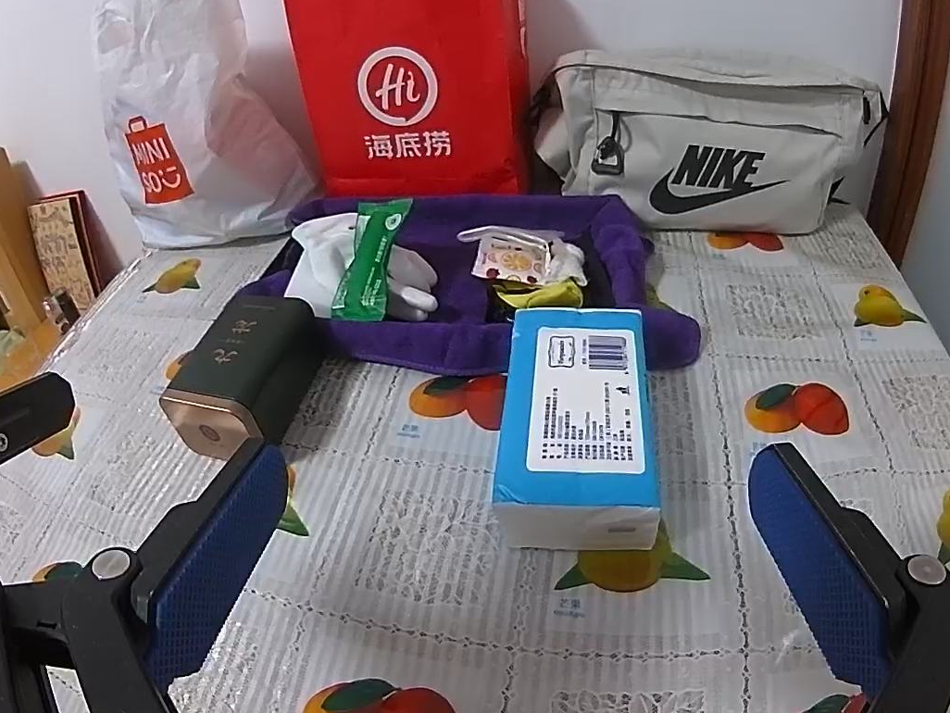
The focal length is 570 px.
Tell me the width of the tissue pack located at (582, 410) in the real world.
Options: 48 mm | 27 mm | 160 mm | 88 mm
88 mm
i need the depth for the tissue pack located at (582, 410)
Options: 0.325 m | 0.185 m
0.325 m
